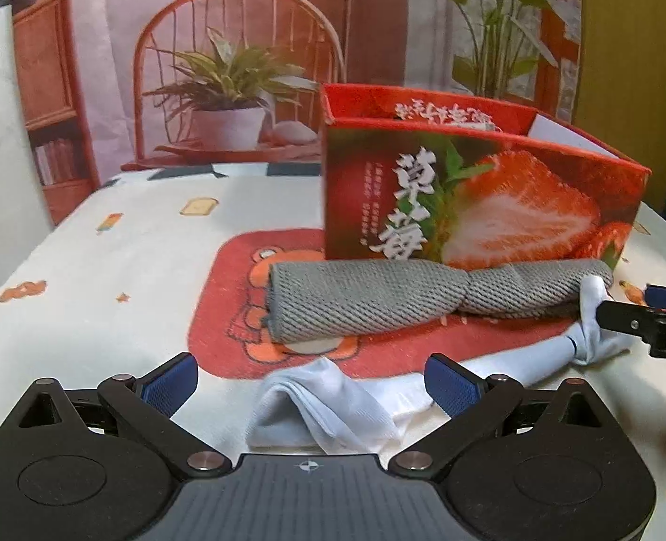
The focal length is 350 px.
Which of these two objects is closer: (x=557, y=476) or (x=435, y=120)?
(x=557, y=476)

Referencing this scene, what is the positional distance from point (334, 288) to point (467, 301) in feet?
0.311

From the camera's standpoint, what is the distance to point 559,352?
191mm

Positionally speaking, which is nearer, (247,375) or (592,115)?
(247,375)

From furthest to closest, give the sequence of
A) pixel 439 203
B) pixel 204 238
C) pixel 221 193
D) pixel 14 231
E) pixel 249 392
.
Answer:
pixel 14 231, pixel 221 193, pixel 204 238, pixel 439 203, pixel 249 392

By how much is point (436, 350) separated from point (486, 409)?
0.478 feet

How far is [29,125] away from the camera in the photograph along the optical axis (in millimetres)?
509

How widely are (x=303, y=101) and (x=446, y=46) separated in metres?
0.284

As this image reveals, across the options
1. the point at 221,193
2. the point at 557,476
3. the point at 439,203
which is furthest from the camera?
the point at 221,193

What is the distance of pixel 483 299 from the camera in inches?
9.03

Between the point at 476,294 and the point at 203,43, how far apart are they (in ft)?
1.926

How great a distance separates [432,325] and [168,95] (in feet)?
1.987

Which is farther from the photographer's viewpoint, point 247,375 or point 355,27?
point 355,27

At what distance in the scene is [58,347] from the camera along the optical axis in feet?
0.645

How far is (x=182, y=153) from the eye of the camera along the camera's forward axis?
61.5 cm

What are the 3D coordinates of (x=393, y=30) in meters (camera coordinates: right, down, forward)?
(0.110, -0.413, 0.493)

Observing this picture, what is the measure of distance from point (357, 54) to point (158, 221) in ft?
1.425

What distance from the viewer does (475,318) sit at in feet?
0.790

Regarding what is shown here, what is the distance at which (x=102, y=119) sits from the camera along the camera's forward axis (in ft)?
1.785

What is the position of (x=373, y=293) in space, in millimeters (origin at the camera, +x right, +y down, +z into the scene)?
(26, 15, 225)

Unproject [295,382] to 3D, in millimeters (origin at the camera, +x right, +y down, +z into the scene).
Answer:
(-16, 49, 147)

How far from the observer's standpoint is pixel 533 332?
0.752 ft

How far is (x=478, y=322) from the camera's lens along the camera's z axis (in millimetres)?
238
